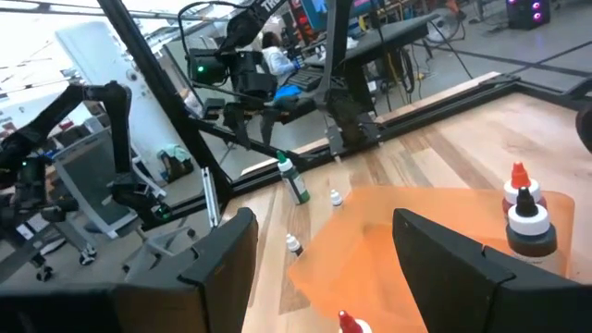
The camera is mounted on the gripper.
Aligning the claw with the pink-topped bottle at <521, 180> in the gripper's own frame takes 19.6 centimeters to the right and 5.1 centimeters down.
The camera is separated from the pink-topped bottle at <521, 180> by 27.4 centimeters.
